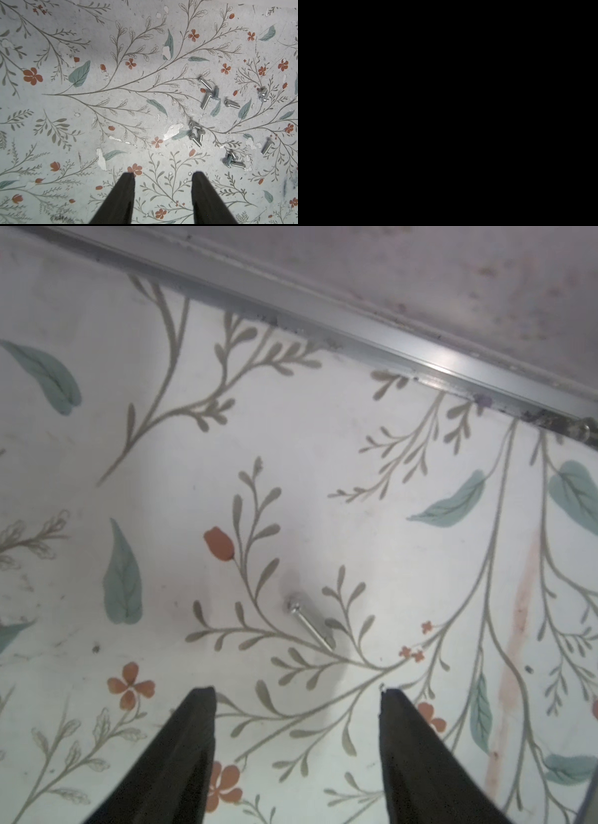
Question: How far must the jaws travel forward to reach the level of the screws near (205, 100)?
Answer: Looking down the gripper's axis, the fingertips are behind the screws near (205, 100) by 5.0in.

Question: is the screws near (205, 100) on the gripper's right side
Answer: yes

